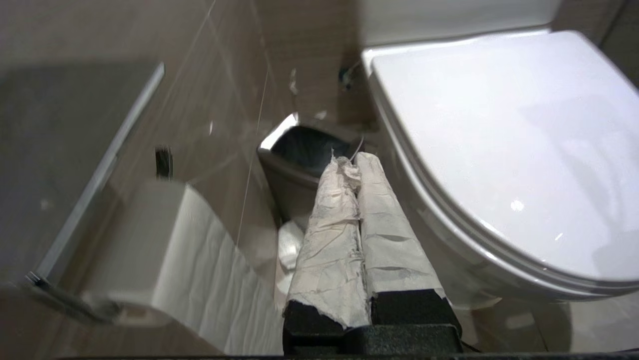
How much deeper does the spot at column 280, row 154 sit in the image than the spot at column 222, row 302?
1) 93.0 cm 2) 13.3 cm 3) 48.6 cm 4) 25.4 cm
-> 3
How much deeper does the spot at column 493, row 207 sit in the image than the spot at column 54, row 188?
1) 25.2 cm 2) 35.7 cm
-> 1
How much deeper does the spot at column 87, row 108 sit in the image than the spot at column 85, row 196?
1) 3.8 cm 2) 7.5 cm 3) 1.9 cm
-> 1
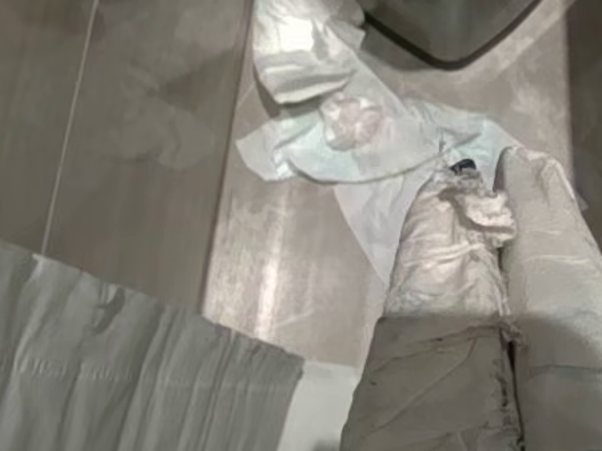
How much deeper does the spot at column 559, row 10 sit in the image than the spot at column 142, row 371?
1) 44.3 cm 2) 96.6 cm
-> 1
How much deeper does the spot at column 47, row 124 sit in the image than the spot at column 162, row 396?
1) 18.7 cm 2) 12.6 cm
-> 2
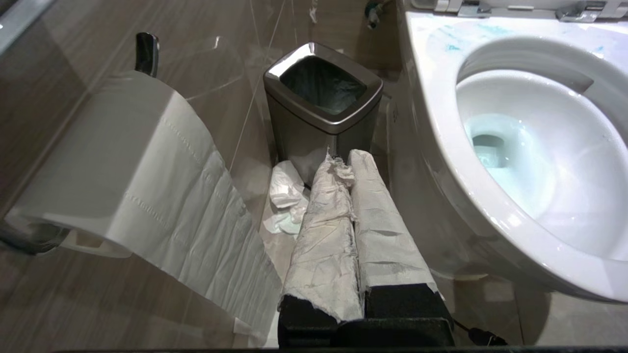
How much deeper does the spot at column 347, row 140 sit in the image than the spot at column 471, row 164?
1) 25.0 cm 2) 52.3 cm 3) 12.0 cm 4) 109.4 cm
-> 1
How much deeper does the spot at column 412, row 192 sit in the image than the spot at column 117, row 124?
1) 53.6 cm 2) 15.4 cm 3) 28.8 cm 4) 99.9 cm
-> 1
